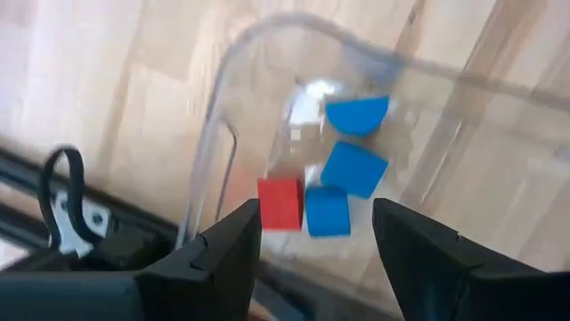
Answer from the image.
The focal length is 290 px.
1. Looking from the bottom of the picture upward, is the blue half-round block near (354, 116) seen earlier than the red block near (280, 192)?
no
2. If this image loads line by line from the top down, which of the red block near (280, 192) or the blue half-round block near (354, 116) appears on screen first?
the blue half-round block
